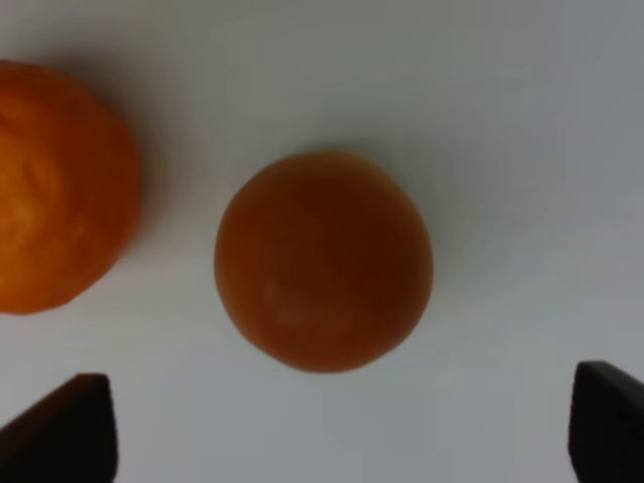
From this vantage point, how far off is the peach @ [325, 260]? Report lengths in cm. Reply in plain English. Seen from the camera, the peach @ [325, 260] lies at a depth of 16.3 centimeters.
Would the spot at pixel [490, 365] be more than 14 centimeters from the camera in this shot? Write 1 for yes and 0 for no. 1
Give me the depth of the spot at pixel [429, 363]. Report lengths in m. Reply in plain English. Measured from the camera, the spot at pixel [429, 363] is 0.216 meters away.
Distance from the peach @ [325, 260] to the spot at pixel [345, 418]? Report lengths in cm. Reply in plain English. Measured point to point, the spot at pixel [345, 418] and the peach @ [325, 260] are 8.3 centimeters apart.
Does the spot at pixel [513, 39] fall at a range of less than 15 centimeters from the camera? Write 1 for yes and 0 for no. 0
